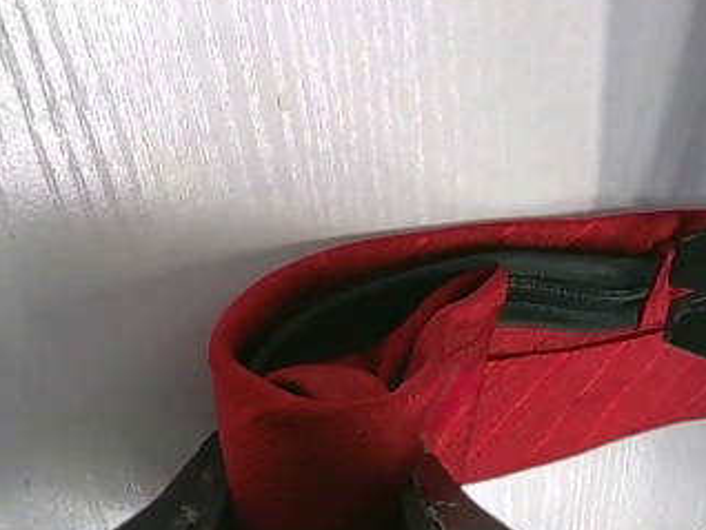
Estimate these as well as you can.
Could you tell me how far apart the spot at column 291, row 45 and the spot at column 14, row 258 really are?

52 millimeters

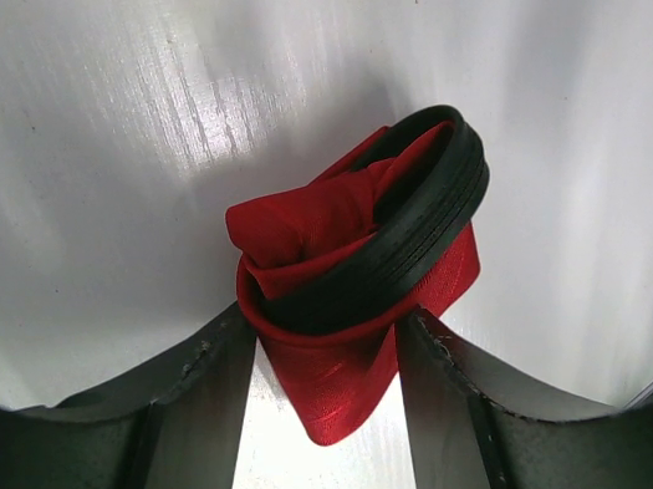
Could you tell me how far apart the spot at column 82, row 176 and the spot at column 292, row 100 really are?

59 millimeters

